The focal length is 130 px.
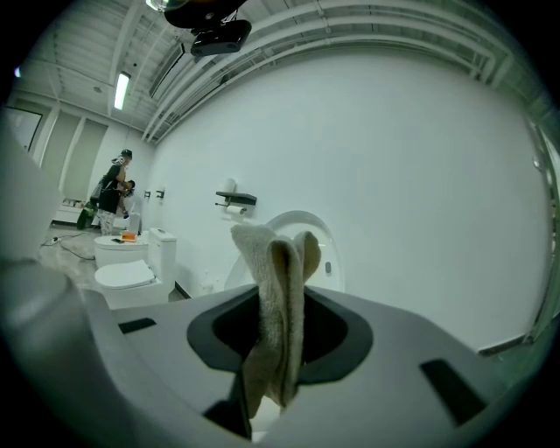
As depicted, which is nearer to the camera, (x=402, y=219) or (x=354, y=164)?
(x=402, y=219)

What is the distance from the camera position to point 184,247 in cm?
112.3

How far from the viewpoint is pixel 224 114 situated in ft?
3.586

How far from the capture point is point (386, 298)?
44.0 cm

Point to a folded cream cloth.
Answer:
(274,281)

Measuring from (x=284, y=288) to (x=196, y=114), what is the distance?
2562 millimetres

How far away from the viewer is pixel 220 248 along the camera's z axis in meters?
0.877

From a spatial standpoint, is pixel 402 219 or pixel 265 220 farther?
pixel 265 220

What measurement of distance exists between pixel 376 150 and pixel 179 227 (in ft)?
5.683

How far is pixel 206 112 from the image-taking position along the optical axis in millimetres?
1310

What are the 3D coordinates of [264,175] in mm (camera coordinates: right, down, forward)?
(-106, -280, 770)

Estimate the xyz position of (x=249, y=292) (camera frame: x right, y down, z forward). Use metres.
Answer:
(-0.023, 0.051, 0.087)

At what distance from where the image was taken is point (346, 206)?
0.559m

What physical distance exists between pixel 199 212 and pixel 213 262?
0.452m

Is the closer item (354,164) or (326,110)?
(354,164)

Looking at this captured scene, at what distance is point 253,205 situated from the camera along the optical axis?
2.574 ft

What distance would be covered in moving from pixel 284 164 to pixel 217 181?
587 millimetres

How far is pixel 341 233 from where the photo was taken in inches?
21.99
